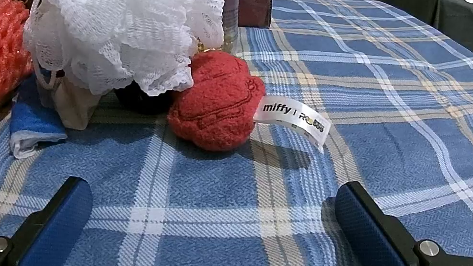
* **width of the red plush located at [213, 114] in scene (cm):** 3.0
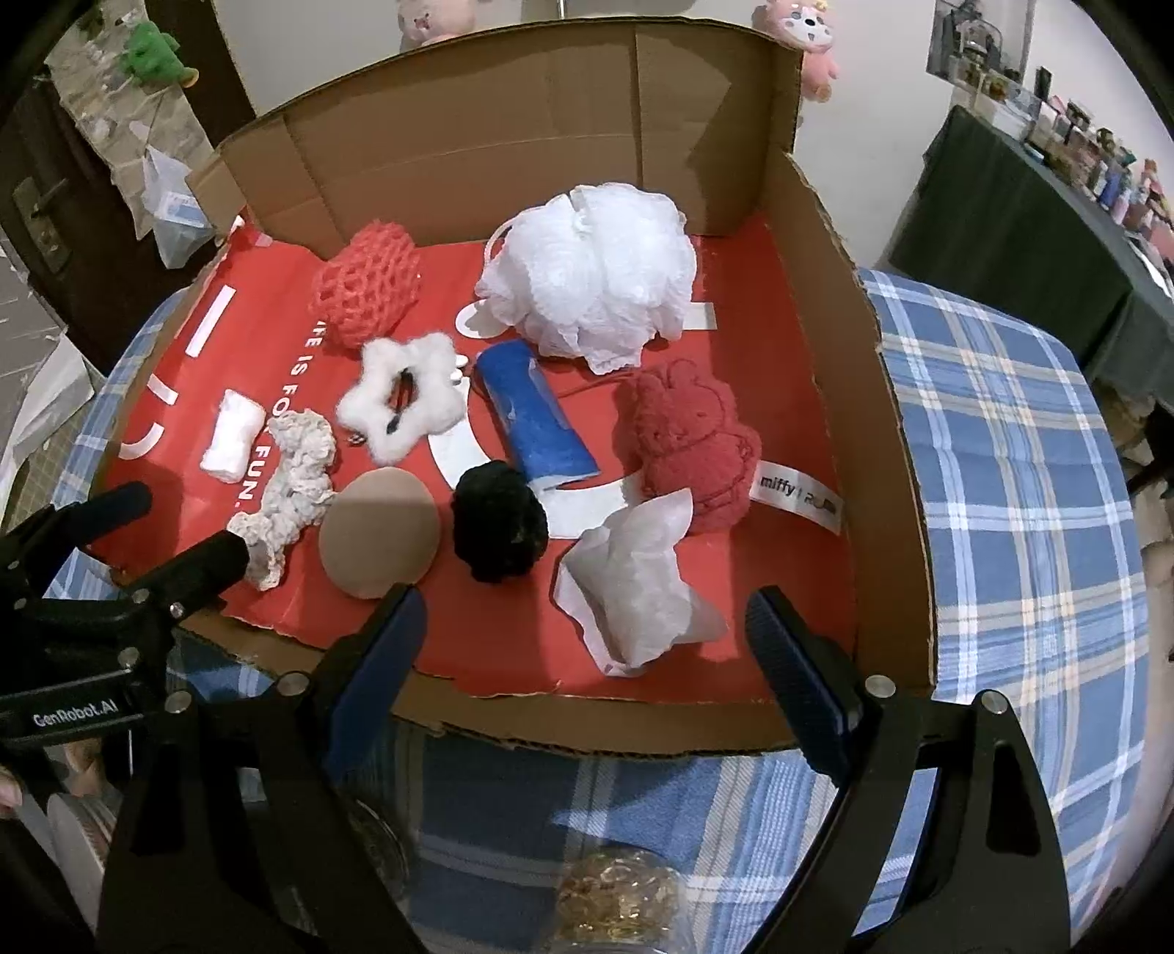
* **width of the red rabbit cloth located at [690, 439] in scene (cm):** 4.2
